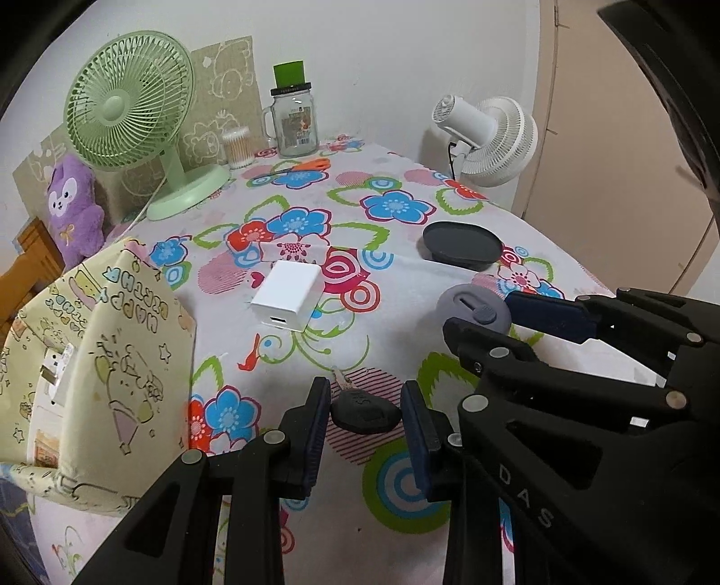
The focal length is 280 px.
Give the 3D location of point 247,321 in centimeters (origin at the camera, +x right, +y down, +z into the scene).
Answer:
(-8.8, 0.6, 20.0)

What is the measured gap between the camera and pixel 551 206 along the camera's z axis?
0.925m

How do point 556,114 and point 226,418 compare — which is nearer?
point 226,418

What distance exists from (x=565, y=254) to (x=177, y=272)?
422 mm

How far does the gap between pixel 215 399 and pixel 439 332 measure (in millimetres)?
160

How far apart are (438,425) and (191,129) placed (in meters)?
0.624

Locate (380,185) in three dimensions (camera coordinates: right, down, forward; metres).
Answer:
(0.023, -0.167, 0.331)

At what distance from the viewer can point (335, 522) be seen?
0.114m

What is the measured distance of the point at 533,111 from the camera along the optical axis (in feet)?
2.407

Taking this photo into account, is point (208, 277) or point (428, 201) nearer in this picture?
point (208, 277)

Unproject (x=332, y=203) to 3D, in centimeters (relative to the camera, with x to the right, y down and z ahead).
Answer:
(-3.5, -13.0, 30.5)

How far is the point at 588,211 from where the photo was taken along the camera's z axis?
0.771 meters

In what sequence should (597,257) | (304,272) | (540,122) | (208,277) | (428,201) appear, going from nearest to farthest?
(304,272)
(208,277)
(428,201)
(540,122)
(597,257)

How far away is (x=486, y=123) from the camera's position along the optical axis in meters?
0.522

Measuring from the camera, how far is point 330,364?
17.5cm

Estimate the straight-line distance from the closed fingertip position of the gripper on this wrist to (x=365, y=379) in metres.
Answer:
0.037

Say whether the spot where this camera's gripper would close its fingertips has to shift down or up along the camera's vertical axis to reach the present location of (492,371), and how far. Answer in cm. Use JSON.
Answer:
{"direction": "up", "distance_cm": 1.7}

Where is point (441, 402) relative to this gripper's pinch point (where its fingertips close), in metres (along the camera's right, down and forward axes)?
(0.048, 0.018, 0.025)

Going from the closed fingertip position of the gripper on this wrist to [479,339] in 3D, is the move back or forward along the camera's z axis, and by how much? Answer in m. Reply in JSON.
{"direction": "back", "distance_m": 0.025}

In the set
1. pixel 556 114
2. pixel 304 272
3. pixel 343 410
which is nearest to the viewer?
pixel 343 410

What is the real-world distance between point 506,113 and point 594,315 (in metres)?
0.708

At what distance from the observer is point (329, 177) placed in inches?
14.07

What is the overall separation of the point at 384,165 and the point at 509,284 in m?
0.283

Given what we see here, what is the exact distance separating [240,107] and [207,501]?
0.626 m

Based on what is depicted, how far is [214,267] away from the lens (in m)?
0.245

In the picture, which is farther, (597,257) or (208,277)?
(597,257)

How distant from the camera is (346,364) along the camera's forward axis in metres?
0.175
